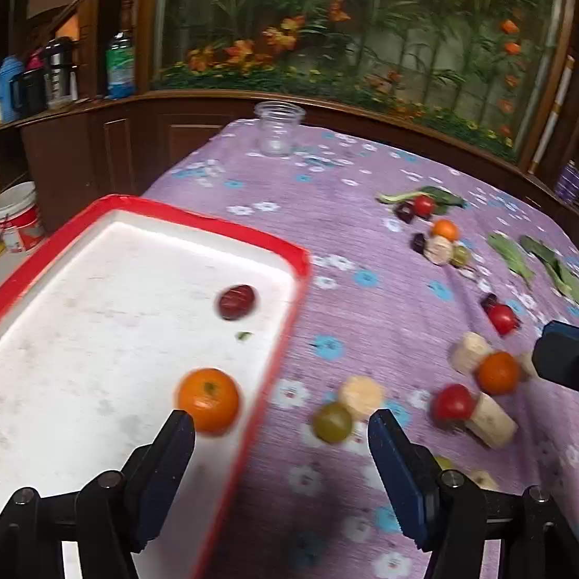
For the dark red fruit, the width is 1.2 inches.
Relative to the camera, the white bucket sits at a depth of 45.6 inches.
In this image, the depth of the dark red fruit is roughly 8.5 inches.
